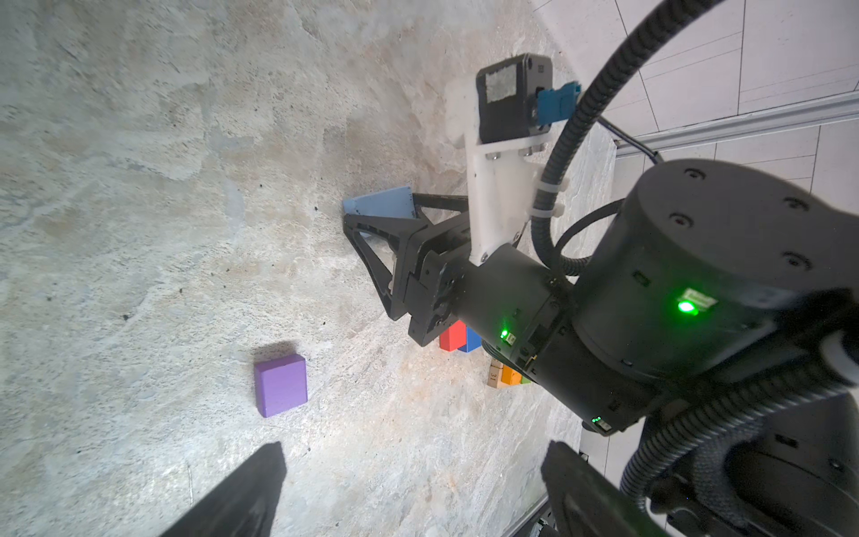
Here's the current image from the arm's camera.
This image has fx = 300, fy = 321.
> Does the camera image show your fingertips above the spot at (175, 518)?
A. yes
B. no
A
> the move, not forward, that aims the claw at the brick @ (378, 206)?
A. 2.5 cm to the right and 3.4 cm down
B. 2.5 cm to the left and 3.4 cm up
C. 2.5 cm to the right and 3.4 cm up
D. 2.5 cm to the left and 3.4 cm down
B
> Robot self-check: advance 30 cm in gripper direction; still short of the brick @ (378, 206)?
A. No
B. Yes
A
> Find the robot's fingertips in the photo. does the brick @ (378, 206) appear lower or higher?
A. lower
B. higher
B
